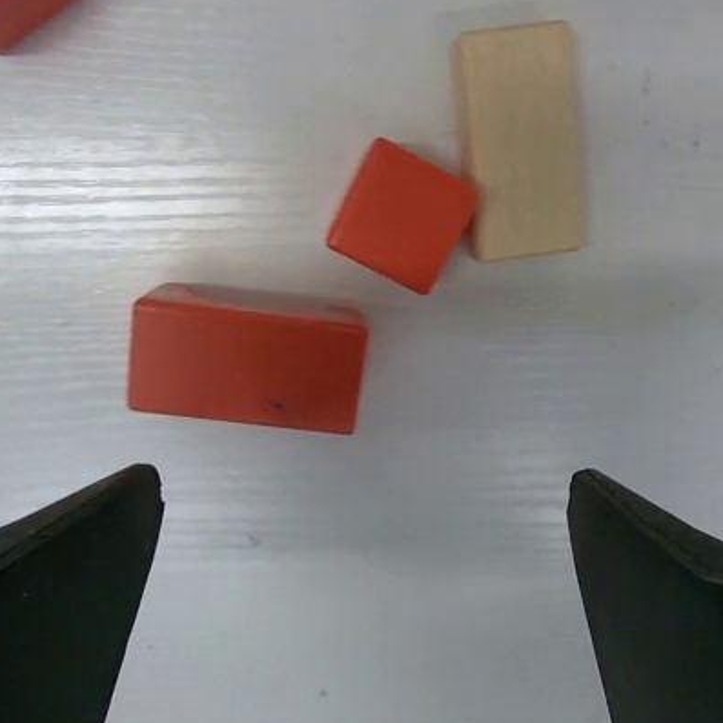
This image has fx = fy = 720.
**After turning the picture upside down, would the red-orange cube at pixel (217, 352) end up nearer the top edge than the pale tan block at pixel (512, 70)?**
yes

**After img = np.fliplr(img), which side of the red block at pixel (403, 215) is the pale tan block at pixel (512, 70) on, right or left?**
left

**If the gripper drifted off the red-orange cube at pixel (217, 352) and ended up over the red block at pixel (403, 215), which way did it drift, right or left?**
right

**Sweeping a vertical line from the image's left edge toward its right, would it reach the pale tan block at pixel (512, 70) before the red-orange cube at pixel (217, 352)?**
no

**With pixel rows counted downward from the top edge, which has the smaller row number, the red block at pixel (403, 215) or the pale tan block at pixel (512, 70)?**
the pale tan block

